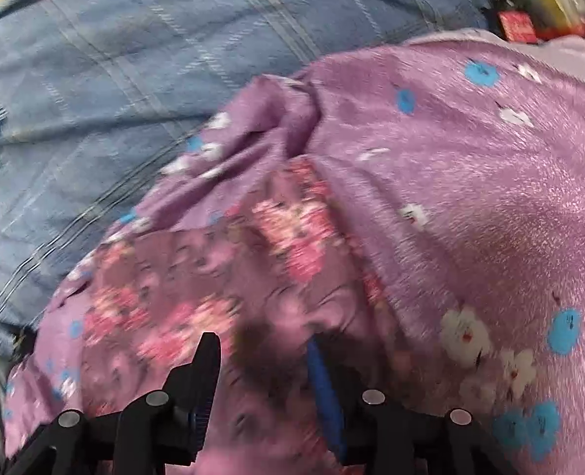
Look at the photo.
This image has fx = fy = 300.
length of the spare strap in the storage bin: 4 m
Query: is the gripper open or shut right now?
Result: The gripper is open.
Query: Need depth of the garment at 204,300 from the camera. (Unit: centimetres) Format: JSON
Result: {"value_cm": 16.3}
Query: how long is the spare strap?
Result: 4 m
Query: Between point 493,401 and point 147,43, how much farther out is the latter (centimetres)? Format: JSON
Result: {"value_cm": 15.8}
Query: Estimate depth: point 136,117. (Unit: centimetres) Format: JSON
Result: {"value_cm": 28.5}
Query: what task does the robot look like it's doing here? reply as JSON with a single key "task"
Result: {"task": "handling or picking up cloth items"}
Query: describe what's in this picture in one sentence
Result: A black two-fingered gripper is over a dark pinkish floral cloth, with a purple flower-patterned fabric around it and blue denim at the upper left.
